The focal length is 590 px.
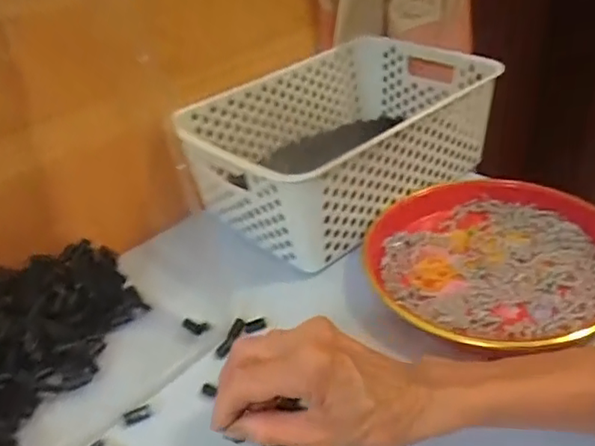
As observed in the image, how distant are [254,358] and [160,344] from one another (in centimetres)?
16.1

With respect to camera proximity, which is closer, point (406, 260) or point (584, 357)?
point (584, 357)

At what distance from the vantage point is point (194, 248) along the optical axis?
1.975 ft

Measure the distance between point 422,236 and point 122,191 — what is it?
0.936 feet

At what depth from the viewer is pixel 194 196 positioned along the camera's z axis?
2.029ft

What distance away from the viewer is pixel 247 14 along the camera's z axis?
885 millimetres

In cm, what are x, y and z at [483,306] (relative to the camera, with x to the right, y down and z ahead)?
(14.9, 6.7, 46.5)

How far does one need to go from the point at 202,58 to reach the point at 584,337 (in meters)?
0.863

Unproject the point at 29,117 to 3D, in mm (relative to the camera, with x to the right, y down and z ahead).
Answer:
(-225, -89, 513)

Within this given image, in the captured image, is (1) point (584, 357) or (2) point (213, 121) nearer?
(1) point (584, 357)

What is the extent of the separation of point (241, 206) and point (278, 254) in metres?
0.057

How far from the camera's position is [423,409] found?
0.329 meters

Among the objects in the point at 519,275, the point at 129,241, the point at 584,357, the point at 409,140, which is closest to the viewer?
the point at 584,357

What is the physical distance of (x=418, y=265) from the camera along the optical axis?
518mm

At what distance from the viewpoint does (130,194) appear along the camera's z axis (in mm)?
569

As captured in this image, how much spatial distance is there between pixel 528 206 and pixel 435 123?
0.393 feet

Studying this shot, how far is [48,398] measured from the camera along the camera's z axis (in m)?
0.442

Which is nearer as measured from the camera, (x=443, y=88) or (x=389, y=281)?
(x=389, y=281)

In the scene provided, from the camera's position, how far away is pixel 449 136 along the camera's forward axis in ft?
1.890

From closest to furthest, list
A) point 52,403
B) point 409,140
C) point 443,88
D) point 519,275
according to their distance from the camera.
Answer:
point 52,403, point 519,275, point 409,140, point 443,88

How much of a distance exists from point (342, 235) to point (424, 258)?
0.077 meters

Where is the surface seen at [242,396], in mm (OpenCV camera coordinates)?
(-31, 98, 337)

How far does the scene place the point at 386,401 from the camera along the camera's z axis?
1.069 feet
